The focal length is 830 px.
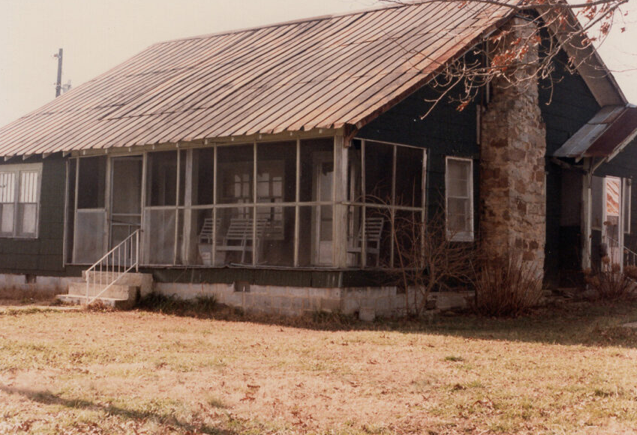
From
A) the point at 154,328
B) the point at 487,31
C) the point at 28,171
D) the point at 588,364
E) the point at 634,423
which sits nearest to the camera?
the point at 634,423

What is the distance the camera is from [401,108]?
14628 millimetres

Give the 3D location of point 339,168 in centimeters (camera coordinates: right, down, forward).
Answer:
(34, -80, 1355)

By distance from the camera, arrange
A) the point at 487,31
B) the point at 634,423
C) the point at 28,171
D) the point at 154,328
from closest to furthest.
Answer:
the point at 634,423, the point at 154,328, the point at 487,31, the point at 28,171

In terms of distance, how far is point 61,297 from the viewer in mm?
16681

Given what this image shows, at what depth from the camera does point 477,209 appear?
53.0ft

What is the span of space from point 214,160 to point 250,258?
202cm

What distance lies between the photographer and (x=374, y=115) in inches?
520

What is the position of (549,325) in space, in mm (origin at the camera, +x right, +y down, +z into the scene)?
(3824, 1794, 13797)

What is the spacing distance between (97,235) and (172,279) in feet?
8.86

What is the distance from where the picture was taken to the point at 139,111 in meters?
18.1

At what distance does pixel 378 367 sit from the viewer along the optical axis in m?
9.27

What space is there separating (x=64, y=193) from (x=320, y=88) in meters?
6.69

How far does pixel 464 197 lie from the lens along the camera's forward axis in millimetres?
16060

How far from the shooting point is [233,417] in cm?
693

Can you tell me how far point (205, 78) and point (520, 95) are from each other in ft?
22.9

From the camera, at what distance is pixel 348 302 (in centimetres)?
1362

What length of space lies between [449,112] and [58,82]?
34.5 meters

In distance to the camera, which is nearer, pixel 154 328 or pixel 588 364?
pixel 588 364

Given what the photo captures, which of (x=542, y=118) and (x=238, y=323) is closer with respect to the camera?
(x=238, y=323)

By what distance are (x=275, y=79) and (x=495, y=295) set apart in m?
6.14

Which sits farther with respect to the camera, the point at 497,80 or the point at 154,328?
the point at 497,80

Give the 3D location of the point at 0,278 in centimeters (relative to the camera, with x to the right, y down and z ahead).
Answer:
(-758, 146, 1979)
